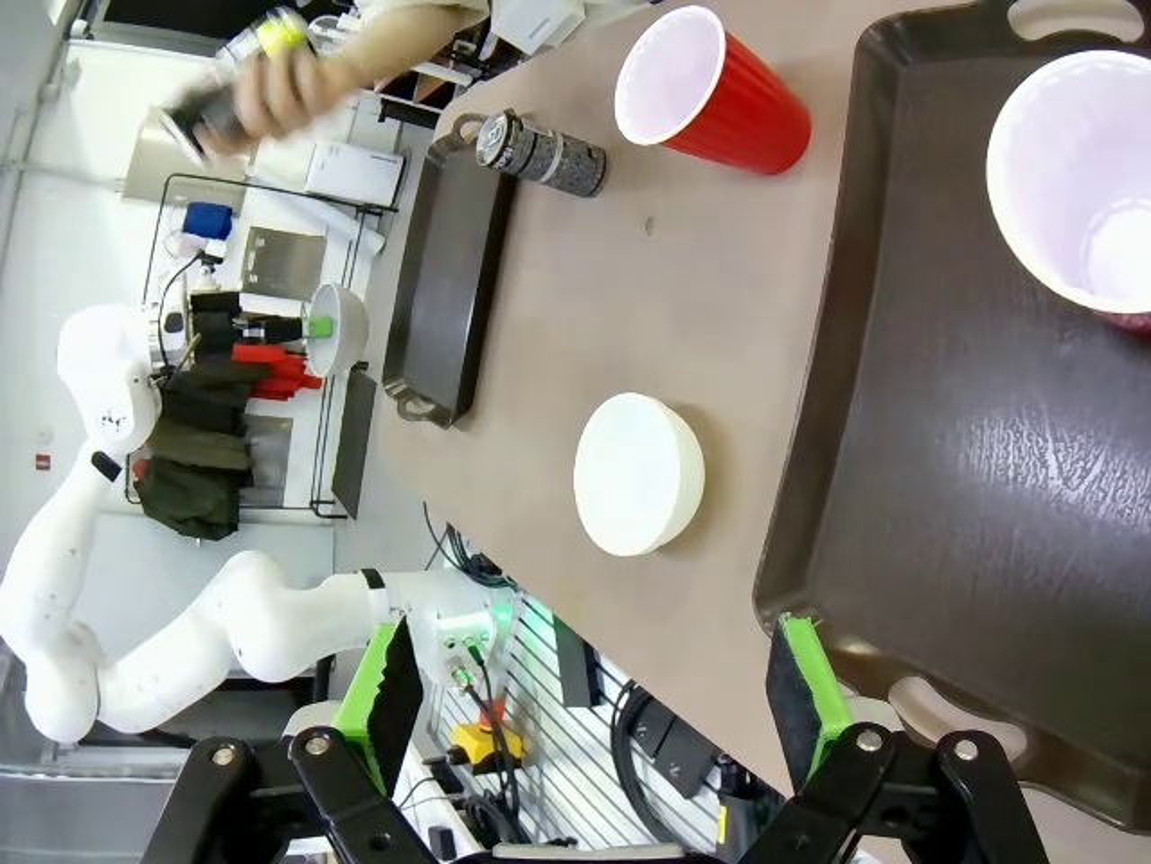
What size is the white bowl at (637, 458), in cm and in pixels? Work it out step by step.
Physical size ≈ 10.7 cm
Edges: (639, 395), (639, 553)
Size in the image = 553 − 395 = 158 px
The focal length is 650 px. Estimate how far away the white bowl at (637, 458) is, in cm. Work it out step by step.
Depth = focal length × physical size / size in the image = 650 × 10.7 / 158 = 44.0 cm
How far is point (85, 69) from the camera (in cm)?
252.4
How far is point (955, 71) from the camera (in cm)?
29.2
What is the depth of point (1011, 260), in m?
0.27
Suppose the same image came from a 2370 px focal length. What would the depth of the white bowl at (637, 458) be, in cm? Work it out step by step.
Depth = focal length × physical size / size in the image = 2370 × 10.7 / 158 = 160.5 cm
